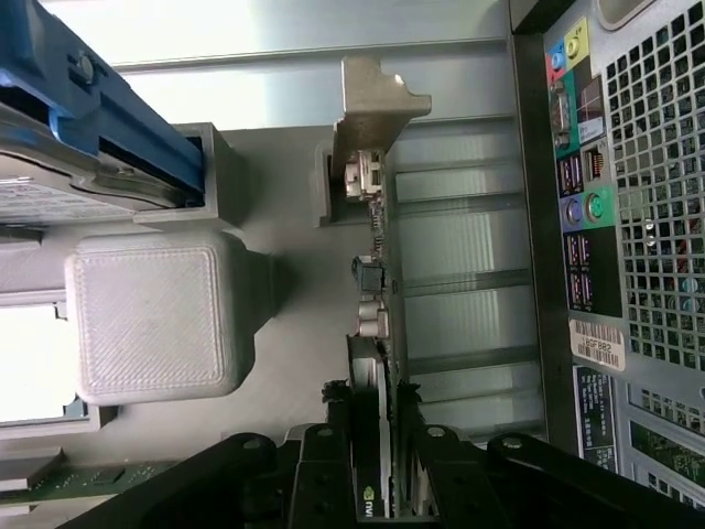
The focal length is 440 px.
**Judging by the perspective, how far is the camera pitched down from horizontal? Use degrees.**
87

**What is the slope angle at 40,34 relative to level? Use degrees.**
85

